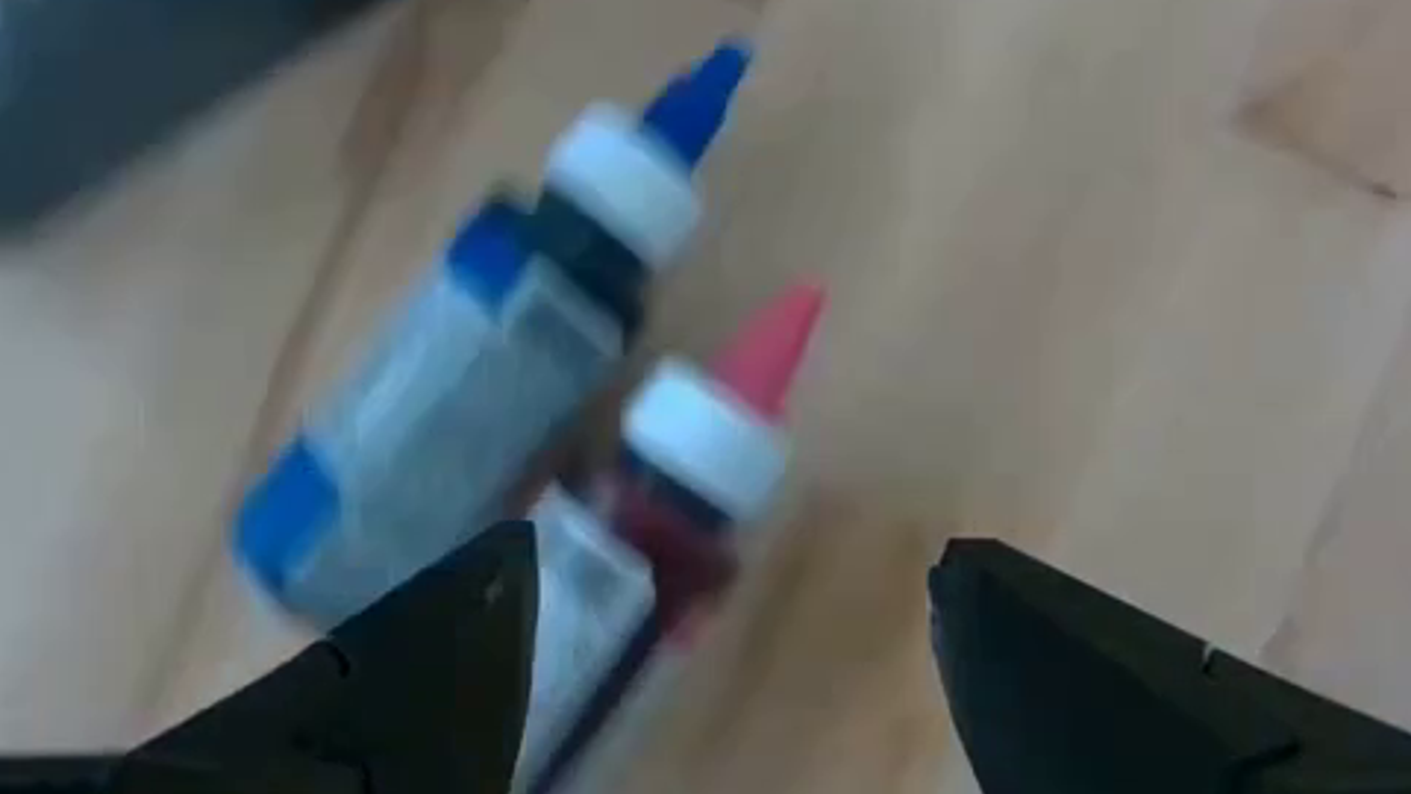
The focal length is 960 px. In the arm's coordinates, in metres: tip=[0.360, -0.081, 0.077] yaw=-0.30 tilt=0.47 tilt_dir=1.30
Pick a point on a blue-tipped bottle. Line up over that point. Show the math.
Blue-tipped bottle: pixel (398, 469)
Spot straight below the gripper: (720, 553)
Error right in the image ≈ -0.051 m
Error up in the image ≈ 0.012 m
Image right, in the arm's axes = (cos(yaw), sin(yaw)) = (cos(-0.30), sin(-0.30)) = (0.955, -0.296)
Image up, in the arm's axes = (-sin(yaw), cos(yaw)) = (0.296, 0.955)
Move = error right * image right + error up * image up = -0.051 * (0.955, -0.296) + 0.012 * (0.296, 0.955) = (-0.045, 0.027) m
Goal = tip + move = (0.360, -0.081) + (-0.045, 0.027) = (0.315, -0.054) m
Distance to move = sqrt((-0.045)^2 + 0.027^2) = 0.052 m
Already lined up (within 0.02 m)? 0.052 >= 0.02, so no
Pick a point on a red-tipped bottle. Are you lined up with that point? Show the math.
Red-tipped bottle: pixel (633, 527)
Spot straight below the gripper: (720, 553)
Error right in the image ≈ -0.014 m
Error up in the image ≈ 0.004 m
Image right, in the arm's axes = (cos(yaw), sin(yaw)) = (cos(-0.30), sin(-0.30)) = (0.955, -0.296)
Image up, in the arm's axes = (-sin(yaw), cos(yaw)) = (0.296, 0.955)
Move = error right * image right + error up * image up = -0.014 * (0.955, -0.296) + 0.004 * (0.296, 0.955) = (-0.012, 0.008) m
Goal = tip + move = (0.360, -0.081) + (-0.012, 0.008) = (0.348, -0.073) m
Distance to move = sqrt((-0.012)^2 + 0.008^2) = 0.014 m
Lined up (within 0.02 m)? 0.014 < 0.02, so yes
